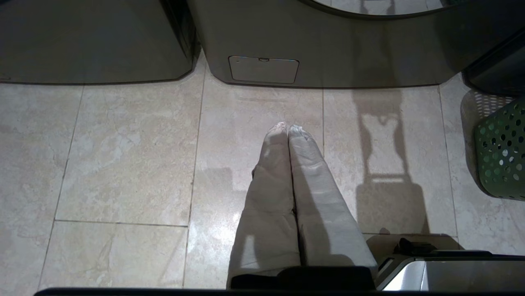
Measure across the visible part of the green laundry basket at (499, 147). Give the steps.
True span ≈ 20.9 cm
Edge pixels: (499, 109), (499, 197)
Apparent span = 197 - 109 = 88 px
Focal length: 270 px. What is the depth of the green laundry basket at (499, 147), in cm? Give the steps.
Depth = focal length * true span / apparent span = 270 * 20.9 / 88 = 64.1 cm
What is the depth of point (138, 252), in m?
0.65
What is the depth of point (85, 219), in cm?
66.8
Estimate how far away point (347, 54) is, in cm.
58.1
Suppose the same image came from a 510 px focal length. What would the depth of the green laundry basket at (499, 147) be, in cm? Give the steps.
Depth = focal length * true span / apparent span = 510 * 20.9 / 88 = 121.1 cm
